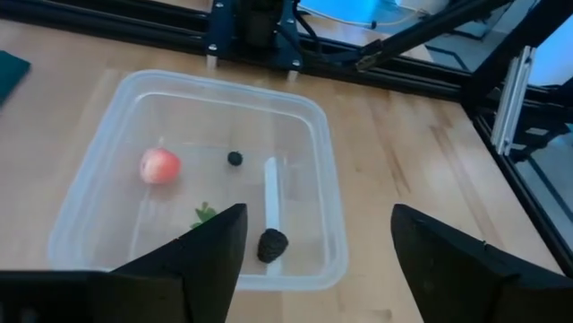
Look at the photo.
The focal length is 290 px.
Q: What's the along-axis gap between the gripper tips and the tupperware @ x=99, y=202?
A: 6.1 centimetres
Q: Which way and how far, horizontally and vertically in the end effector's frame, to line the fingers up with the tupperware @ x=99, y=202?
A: 12.7 centimetres left / 2.7 centimetres down
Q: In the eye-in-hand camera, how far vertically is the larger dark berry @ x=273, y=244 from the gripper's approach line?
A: 7.9 centimetres down
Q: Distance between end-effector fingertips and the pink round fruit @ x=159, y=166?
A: 16.8 centimetres
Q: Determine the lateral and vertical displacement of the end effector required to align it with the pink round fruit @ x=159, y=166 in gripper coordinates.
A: 11.4 centimetres left / 2.5 centimetres down
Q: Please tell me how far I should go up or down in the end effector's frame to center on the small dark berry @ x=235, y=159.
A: 3.4 centimetres down
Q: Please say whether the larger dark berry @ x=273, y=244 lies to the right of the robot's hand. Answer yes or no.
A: no
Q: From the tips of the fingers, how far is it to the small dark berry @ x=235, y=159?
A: 17.9 centimetres
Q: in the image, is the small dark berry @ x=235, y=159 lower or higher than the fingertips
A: higher
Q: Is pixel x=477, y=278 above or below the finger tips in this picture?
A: below
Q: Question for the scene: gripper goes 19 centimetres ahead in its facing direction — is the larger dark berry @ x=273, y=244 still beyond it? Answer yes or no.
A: no
